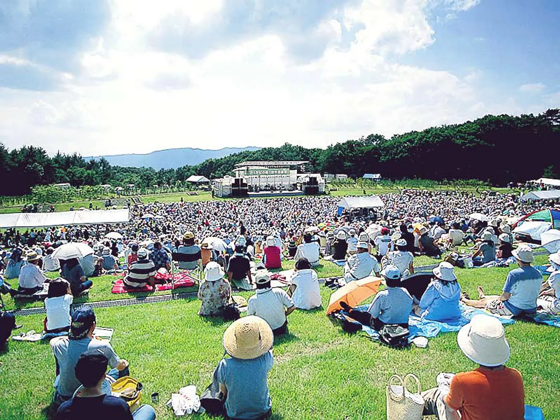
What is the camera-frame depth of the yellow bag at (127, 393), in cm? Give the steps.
Edges: (112, 382), (139, 406)
Actual span parallel to the image plane ≈ 32.6 cm
Span in the image = √((139 - 112)² + (406 - 382)²) = 36 px
Focal length ≈ 380 px
Depth = focal length · actual span / span in the image = 380 · 32.6 / 36 = 344.1 cm
